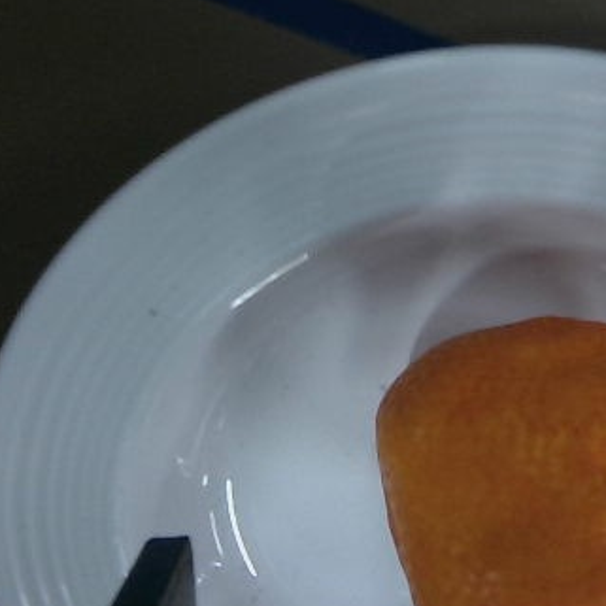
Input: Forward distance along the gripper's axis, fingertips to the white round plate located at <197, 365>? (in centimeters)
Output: 2.3 cm
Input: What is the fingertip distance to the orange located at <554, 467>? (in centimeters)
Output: 3.8 cm
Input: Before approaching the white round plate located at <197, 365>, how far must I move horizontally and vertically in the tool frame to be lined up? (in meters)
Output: left by 0.051 m / up by 0.030 m
